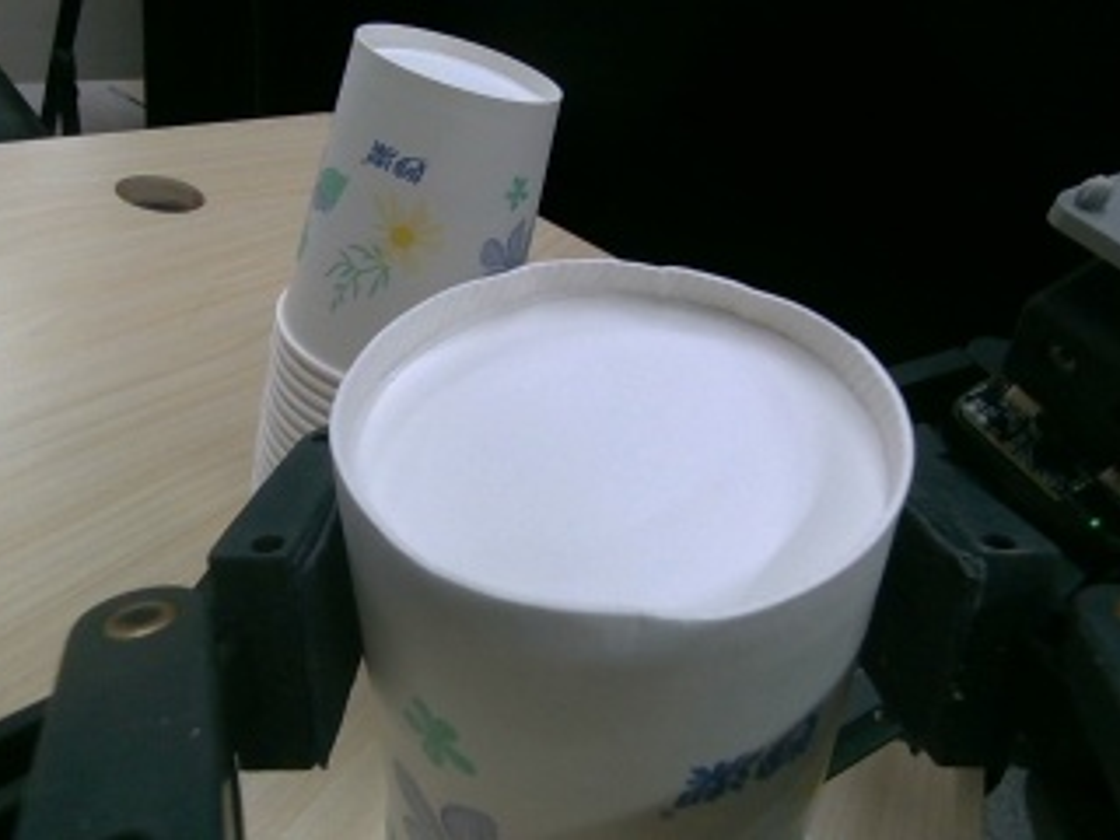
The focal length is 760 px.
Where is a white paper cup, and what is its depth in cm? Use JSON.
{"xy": [418, 225], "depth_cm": 18.6}
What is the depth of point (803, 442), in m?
0.078
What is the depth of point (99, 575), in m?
0.249
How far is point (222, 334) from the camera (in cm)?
37.1
